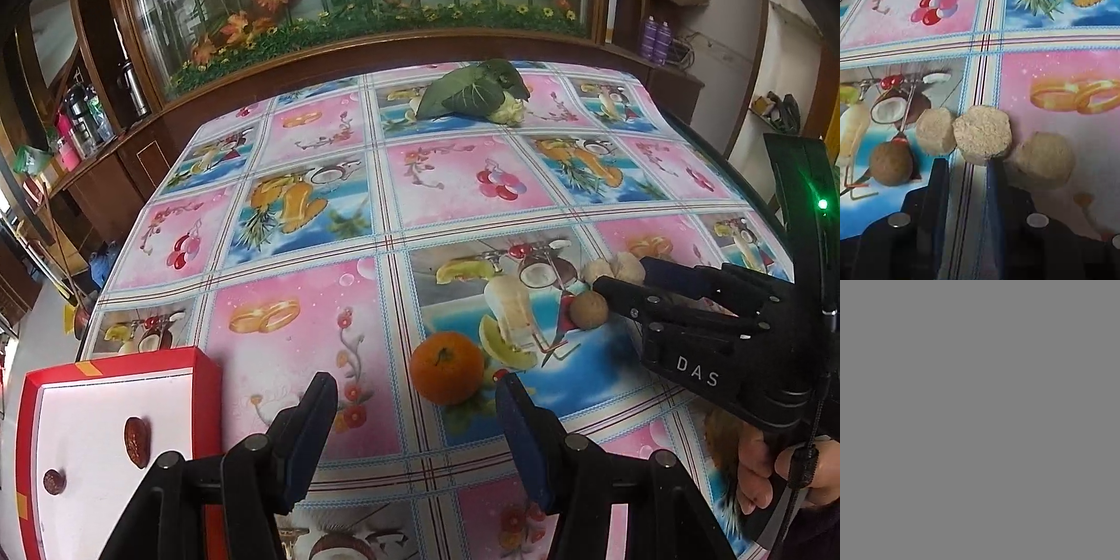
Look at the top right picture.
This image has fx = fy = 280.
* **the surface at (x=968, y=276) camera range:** 11.5cm
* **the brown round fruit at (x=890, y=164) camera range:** 12.9cm
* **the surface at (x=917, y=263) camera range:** 7.1cm
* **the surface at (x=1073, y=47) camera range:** 15.9cm
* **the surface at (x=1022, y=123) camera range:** 14.3cm
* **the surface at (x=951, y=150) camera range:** 14.3cm
